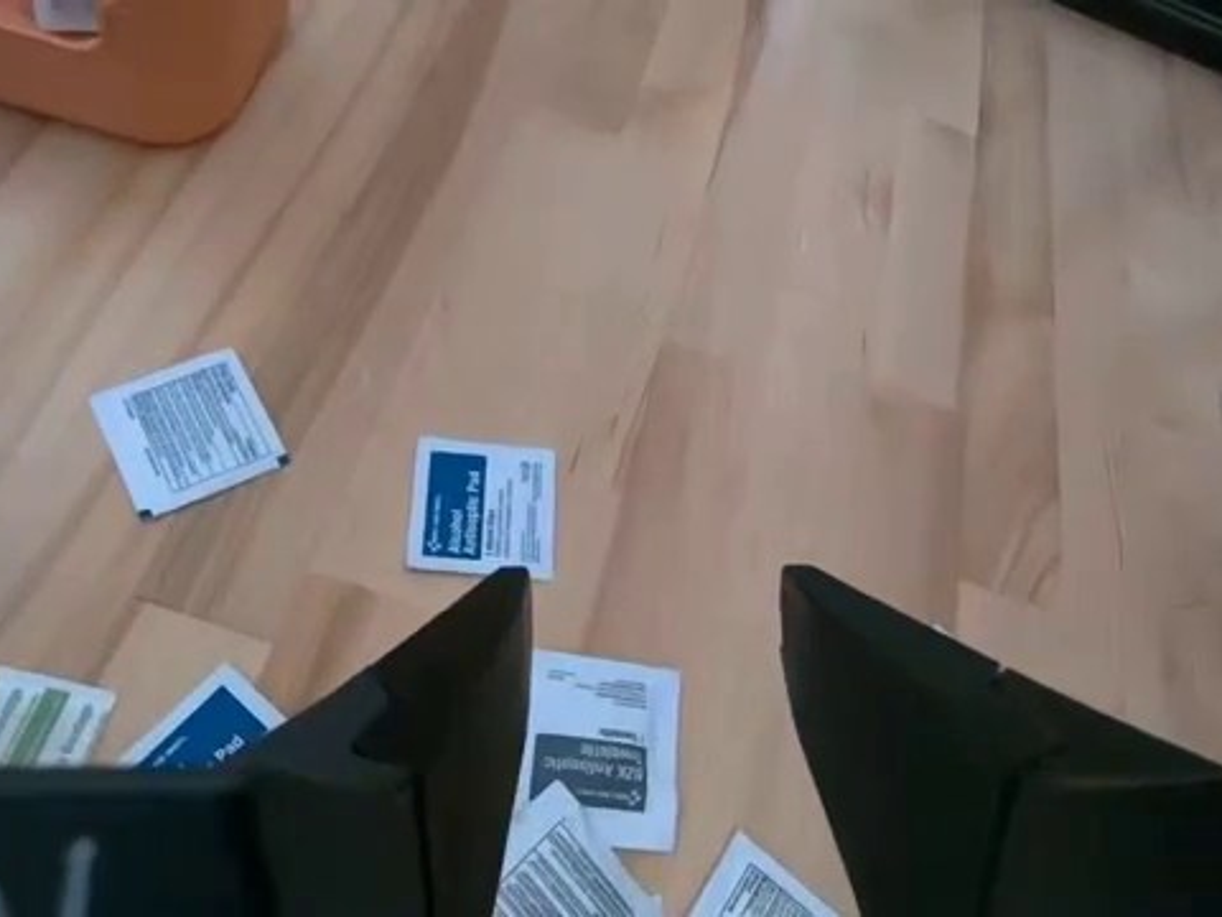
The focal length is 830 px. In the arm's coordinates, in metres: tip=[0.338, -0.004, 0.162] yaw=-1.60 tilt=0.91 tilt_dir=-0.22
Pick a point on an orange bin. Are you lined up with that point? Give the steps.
Orange bin: at (148, 80)
Going straight down, the gripper lands at: (492, 801)
Offset right in the picture ≈ -0.144 m
Offset up in the picture ≈ 0.223 m
Picture right, in the arm's axes = (cos(yaw), sin(yaw)) = (cos(-1.60), sin(-1.60)) = (-0.029, -1.000)
Picture up, in the arm's axes = (-sin(yaw), cos(yaw)) = (1.000, -0.029)
Move = offset right × picture right + offset up × picture up = -0.144 × (-0.029, -1.000) + 0.223 × (1.000, -0.029) = (0.227, 0.138) m
Goal = tip + move = (0.338, -0.004) + (0.227, 0.138) = (0.565, 0.134) m
Distance to move = √(0.227² + 0.138²) = 0.266 m
Lined up (within 0.02 m)? 0.266 ≥ 0.02, so no
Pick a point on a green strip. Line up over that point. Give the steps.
Green strip: at (52, 704)
Going straight down, the gripper lands at: (492, 801)
Offset right in the picture ≈ -0.128 m
Offset up in the picture ≈ 0.020 m
Picture right, in the arm's axes = (cos(yaw), sin(yaw)) = (cos(-1.60), sin(-1.60)) = (-0.029, -1.000)
Picture up, in the arm's axes = (-sin(yaw), cos(yaw)) = (1.000, -0.029)
Move = offset right × picture right + offset up × picture up = -0.128 × (-0.029, -1.000) + 0.020 × (1.000, -0.029) = (0.024, 0.127) m
Goal = tip + move = (0.338, -0.004) + (0.024, 0.127) = (0.362, 0.123) m
Distance to move = √(0.024² + 0.127²) = 0.129 m
Lined up to begin with (within 0.02 m)? 0.129 ≥ 0.02, so no
